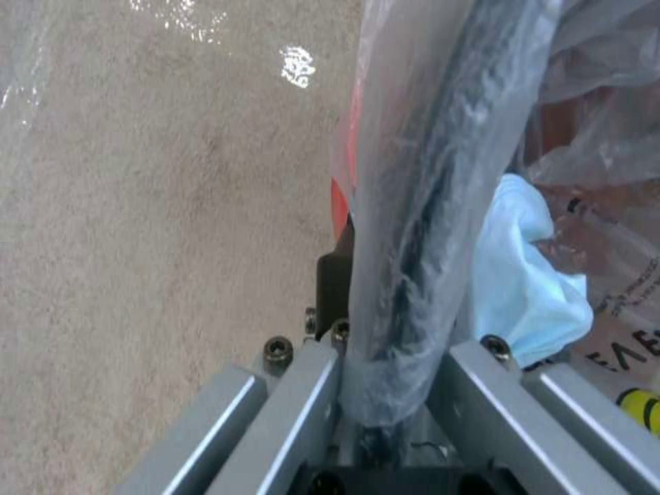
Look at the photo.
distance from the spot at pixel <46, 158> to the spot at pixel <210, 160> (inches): 7.8
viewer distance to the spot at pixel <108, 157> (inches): 16.9
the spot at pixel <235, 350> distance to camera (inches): 17.3
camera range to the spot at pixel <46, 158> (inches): 16.5
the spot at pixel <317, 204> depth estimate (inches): 18.3
